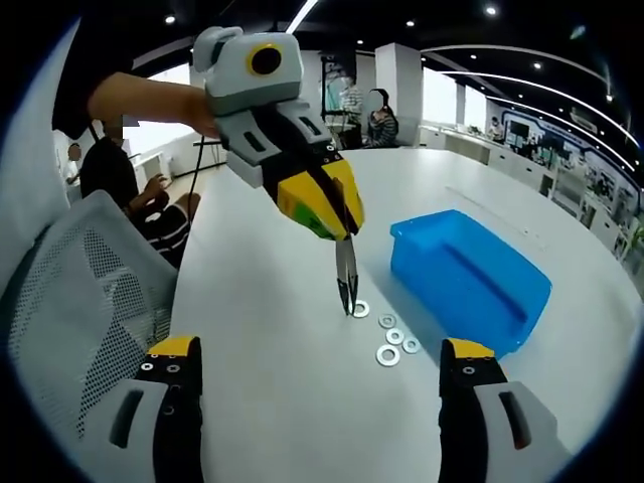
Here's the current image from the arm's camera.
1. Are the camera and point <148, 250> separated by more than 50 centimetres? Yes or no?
No.
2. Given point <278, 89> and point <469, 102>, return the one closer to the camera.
point <278, 89>
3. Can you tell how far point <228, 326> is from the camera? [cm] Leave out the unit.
17.4
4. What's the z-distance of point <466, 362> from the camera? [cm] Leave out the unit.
6.8
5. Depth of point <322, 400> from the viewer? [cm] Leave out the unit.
12.2
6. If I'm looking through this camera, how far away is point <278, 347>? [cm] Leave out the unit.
15.9
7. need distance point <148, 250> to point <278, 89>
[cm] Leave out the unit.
23.5
